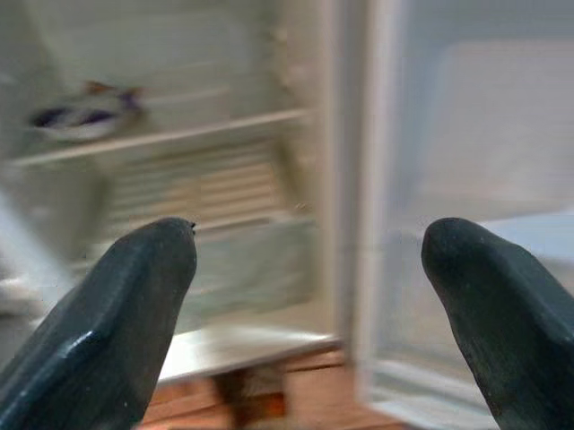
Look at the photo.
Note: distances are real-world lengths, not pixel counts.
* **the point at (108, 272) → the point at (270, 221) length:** 50.8 centimeters.
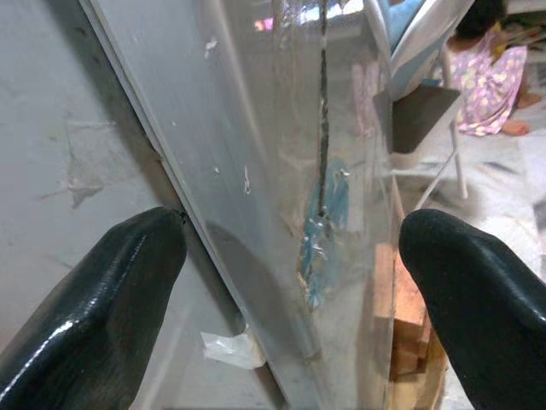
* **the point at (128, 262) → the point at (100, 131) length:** 4.3 centimeters.
